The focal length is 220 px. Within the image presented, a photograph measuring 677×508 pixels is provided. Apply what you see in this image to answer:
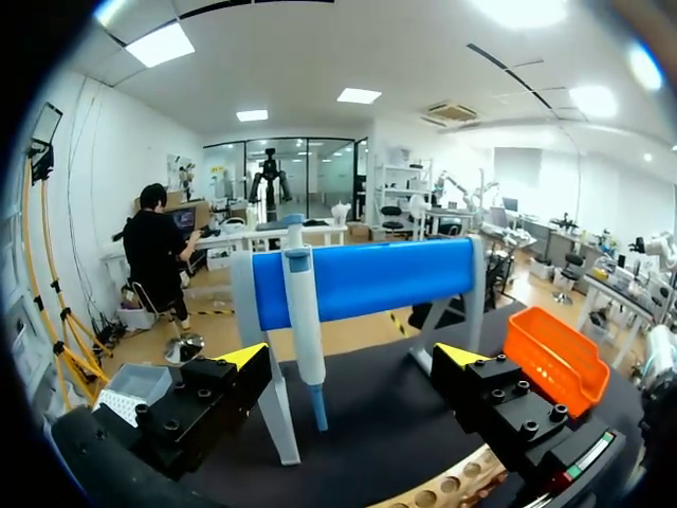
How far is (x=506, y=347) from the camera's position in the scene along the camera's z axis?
39.0cm

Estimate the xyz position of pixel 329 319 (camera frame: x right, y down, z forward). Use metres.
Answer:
(-0.019, 0.051, 0.209)

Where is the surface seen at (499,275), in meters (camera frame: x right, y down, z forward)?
(1.887, 0.136, 2.359)

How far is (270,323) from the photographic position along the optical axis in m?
0.190

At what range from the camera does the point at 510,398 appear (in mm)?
55

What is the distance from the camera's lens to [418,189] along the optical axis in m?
4.494

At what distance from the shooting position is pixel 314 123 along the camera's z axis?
458.3 cm

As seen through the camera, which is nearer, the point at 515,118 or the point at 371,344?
the point at 371,344

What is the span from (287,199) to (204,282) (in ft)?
5.093

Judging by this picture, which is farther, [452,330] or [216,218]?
[216,218]

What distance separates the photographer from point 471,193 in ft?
7.871

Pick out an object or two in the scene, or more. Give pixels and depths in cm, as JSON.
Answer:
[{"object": "blue stand", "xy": [365, 276], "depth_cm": 21.7}]

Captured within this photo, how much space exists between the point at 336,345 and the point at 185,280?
2.035 m

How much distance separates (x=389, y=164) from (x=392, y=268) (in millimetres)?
4648

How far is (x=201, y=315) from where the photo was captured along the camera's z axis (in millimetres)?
1750

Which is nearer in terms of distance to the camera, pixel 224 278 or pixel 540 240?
pixel 224 278

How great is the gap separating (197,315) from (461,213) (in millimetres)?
3526

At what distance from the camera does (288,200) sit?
2889 mm
